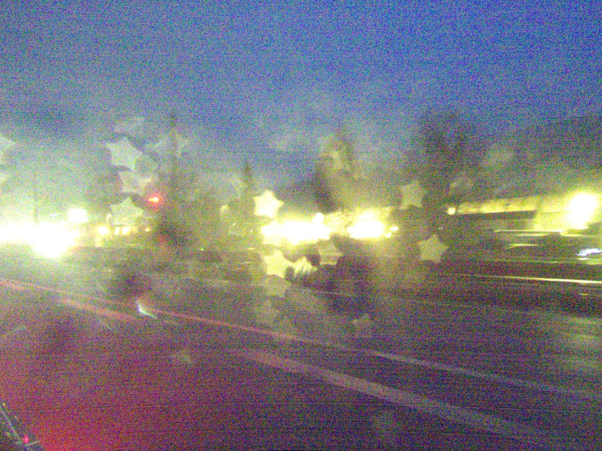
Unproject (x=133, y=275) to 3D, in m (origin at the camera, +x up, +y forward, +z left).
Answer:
(-1.71, 13.16, 5.87)

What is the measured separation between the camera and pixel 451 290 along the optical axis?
27.8 feet

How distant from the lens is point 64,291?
32.1ft

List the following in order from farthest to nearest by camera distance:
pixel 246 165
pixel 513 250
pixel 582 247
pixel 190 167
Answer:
pixel 246 165 → pixel 513 250 → pixel 582 247 → pixel 190 167

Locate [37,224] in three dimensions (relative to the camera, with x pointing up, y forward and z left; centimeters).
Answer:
(12, 5066, 3572)

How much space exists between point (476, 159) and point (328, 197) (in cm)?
1891

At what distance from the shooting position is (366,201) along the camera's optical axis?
164ft

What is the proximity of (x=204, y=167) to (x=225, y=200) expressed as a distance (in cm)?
4992

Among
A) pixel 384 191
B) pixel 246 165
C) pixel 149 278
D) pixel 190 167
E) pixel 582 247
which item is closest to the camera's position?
pixel 149 278

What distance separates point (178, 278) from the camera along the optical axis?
1217 centimetres

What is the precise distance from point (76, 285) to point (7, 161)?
338 inches

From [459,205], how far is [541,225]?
19079mm

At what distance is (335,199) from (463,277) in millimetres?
37913

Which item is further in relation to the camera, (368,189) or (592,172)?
(368,189)

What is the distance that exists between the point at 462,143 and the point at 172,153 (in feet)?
128

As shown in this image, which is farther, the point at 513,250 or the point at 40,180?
the point at 40,180

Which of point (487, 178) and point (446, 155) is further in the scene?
point (446, 155)

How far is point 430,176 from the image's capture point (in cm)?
4927

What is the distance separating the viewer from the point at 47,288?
10.2 m

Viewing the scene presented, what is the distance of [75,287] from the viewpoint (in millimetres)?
10389

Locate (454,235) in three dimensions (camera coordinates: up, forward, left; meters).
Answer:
(-1.03, 41.85, -17.10)

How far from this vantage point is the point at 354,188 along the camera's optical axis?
48738 mm

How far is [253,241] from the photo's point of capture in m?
63.2
